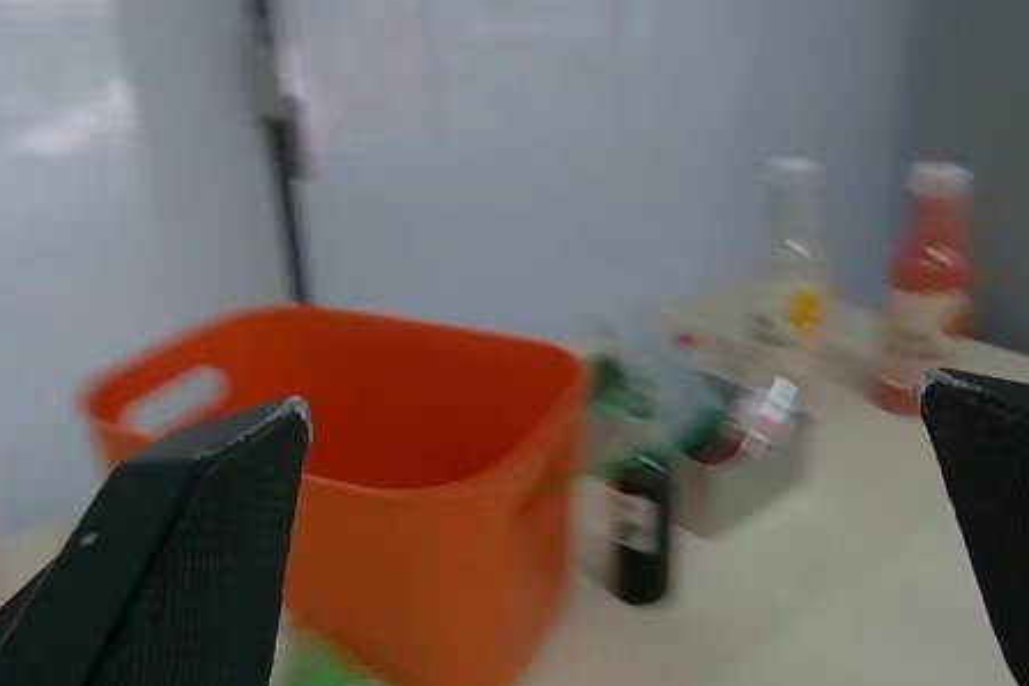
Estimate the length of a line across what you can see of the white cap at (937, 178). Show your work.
Real size ≈ 4.8 cm
Opposite edges: (908, 178), (972, 178)
Apparent size = 972 - 908 = 64 px
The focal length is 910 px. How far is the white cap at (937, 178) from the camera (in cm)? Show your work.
Distance from the camera = focal length * real size / apparent size = 910 * 4.8 / 64 = 68.2 cm
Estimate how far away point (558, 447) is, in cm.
44.8
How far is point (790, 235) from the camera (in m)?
0.71
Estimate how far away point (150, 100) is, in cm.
72.9
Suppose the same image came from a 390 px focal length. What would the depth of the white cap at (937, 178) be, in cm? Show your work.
Distance from the camera = focal length * real size / apparent size = 390 * 4.8 / 64 = 29.2 cm
